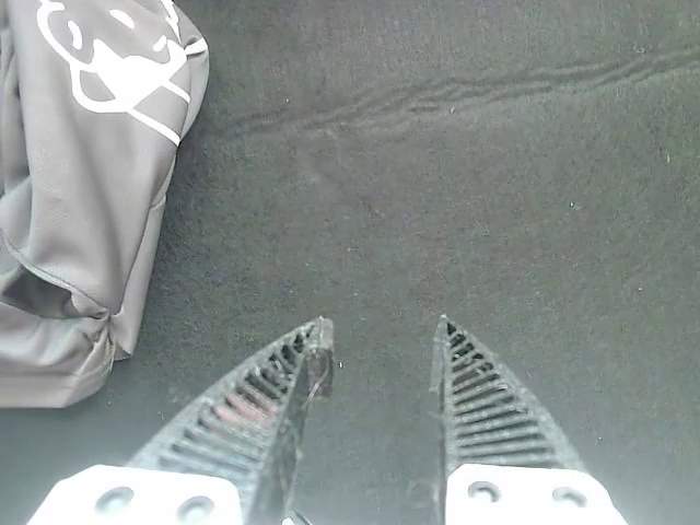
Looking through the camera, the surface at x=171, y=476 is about 79 millimeters away.
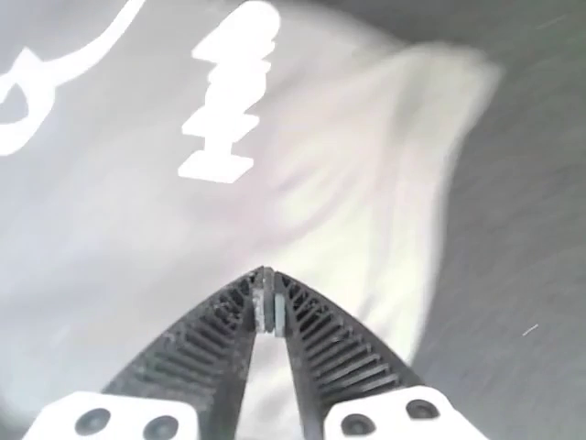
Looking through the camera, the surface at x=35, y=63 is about 164 millimeters away.
